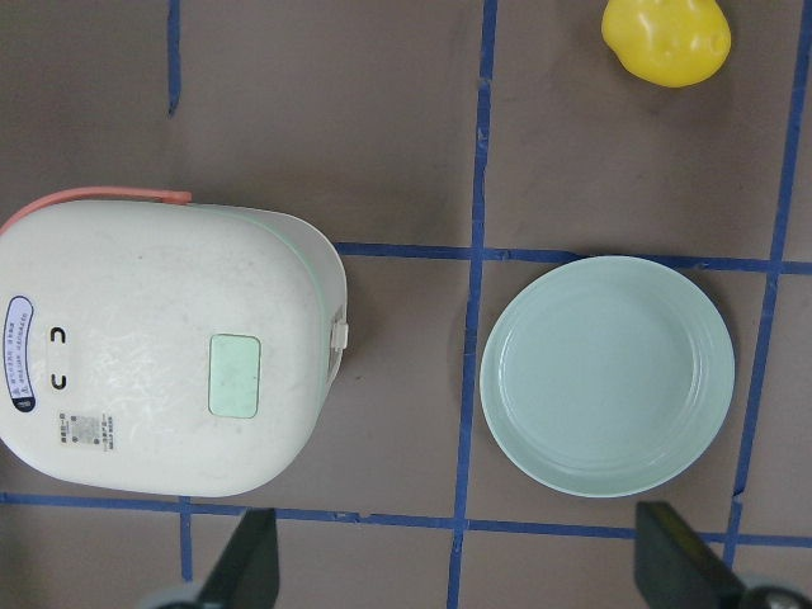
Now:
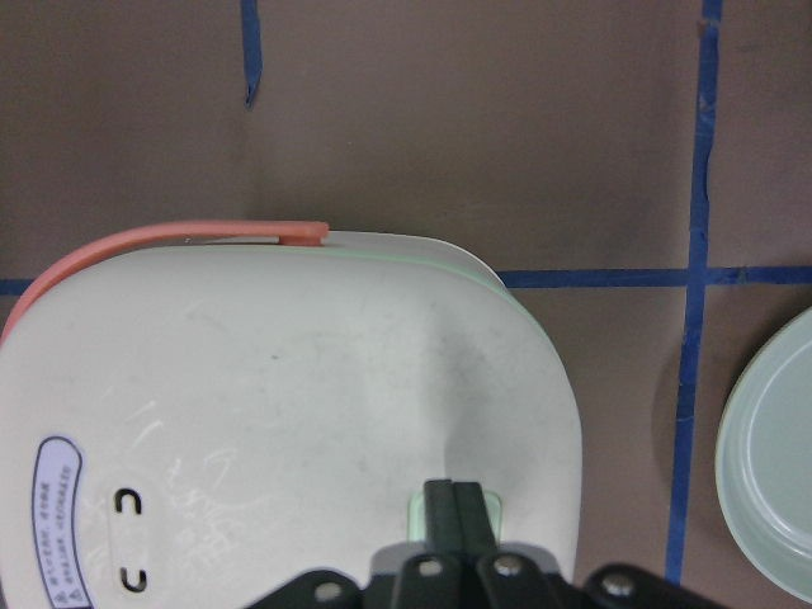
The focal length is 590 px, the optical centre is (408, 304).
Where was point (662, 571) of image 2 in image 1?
[455, 465]
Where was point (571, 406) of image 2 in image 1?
[307, 297]
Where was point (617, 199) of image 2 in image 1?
[422, 197]
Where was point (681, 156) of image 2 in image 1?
[466, 170]
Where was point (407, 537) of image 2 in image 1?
[209, 358]
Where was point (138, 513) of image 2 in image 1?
[63, 342]
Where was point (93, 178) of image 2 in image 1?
[59, 159]
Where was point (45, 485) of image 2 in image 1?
[11, 323]
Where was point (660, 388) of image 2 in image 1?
[452, 331]
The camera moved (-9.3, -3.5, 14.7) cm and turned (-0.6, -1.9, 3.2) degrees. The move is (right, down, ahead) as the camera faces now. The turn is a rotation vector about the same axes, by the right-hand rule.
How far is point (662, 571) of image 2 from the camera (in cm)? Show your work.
Same point in image 1: (455, 465)
Lens distortion: small
Without the rotation = (455, 465) rotated by (0.6, 1.9, -3.2) degrees = (483, 456)
Disparity in x = 483 - 662 = -179 px
Pixels from centre = 483 - 408 = 75 px
Depth = (focal length · move right - pixels from centre · move ahead) / disparity = (590 · (-9.3) - 75 · 14.7) / (-179) = (-5487 - 1102.5) / (-179) = -6589.5 / (-179) = 36.8 cm
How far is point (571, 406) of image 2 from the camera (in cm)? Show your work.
Same point in image 1: (307, 297)
Lens distortion: small
Without the rotation = (307, 297) rotated by (0.6, 1.9, -3.2) degrees = (327, 296)
Disparity in x = 327 - 571 = -244 px
Pixels from centre = 327 - 408 = -81 px
Depth = (focal length · move right - pixels from centre · move ahead) / disparity = (590 · (-9.3) - (-81) · 14.7) / (-244) = (-5487 - (-1190.7)) / (-244) = -4296.3 / (-244) = 17.6 cm
